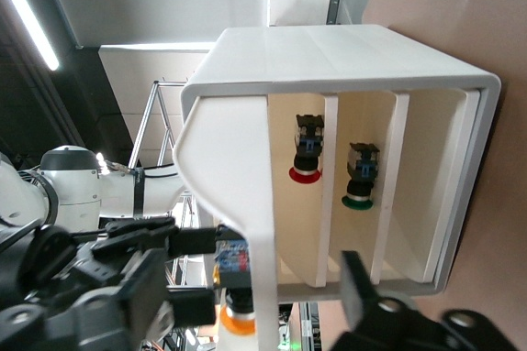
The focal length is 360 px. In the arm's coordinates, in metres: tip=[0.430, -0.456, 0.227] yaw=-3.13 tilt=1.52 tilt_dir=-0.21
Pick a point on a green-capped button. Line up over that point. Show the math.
Green-capped button: pixel (360, 183)
Spot straight below the gripper: (254, 274)
Offset right in the picture ≈ -0.260 m (measured in the arm's xy plane; from this camera angle, the point appears right of the landing spot)
Offset up in the picture ≈ 0.044 m
Picture right, in the arm's axes = (cos(yaw), sin(yaw)) = (cos(-3.13), sin(-3.13)) = (-1.000, -0.012)
Picture up, in the arm's axes = (-sin(yaw), cos(yaw)) = (0.012, -1.000)
Move = offset right · picture right + offset up · picture up = -0.260 · (-1.000, -0.012) + 0.044 · (0.012, -1.000) = (0.261, -0.041) m
Target = tip + move = (0.430, -0.456) + (0.261, -0.041) = (0.691, -0.497) m
Length of the move = √(0.261² + (-0.041)²) = 0.264 m
Lined up to begin with (within 0.02 m)? 0.264 ≥ 0.02, so no
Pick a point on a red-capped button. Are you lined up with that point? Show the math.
Red-capped button: pixel (306, 157)
Spot straight below the gripper: (254, 274)
Offset right in the picture ≈ -0.241 m (measured in the arm's xy plane; from this camera angle, the point appears right of the landing spot)
Offset up in the picture ≈ 0.076 m
Picture right, in the arm's axes = (cos(yaw), sin(yaw)) = (cos(-3.13), sin(-3.13)) = (-1.000, -0.012)
Picture up, in the arm's axes = (-sin(yaw), cos(yaw)) = (0.012, -1.000)
Move = offset right · picture right + offset up · picture up = -0.241 · (-1.000, -0.012) + 0.076 · (0.012, -1.000) = (0.242, -0.073) m
Target = tip + move = (0.430, -0.456) + (0.242, -0.073) = (0.672, -0.529) m
Length of the move = √(0.242² + (-0.073)²) = 0.253 m
Lined up (within 0.02 m)? 0.253 ≥ 0.02, so no
